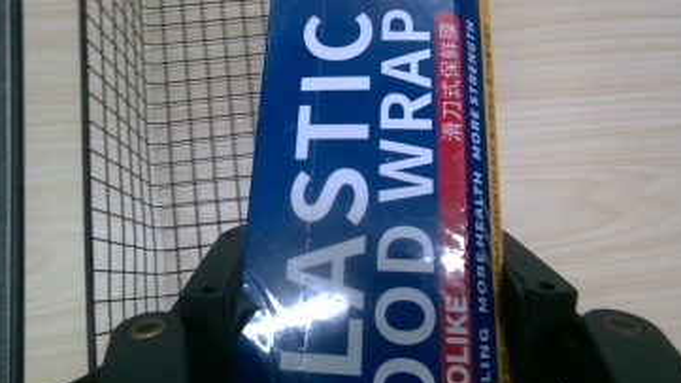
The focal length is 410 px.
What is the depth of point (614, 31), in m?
0.274
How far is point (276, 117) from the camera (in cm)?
8.3
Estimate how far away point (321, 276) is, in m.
0.074
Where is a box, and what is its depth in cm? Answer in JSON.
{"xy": [372, 372], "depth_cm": 6.9}
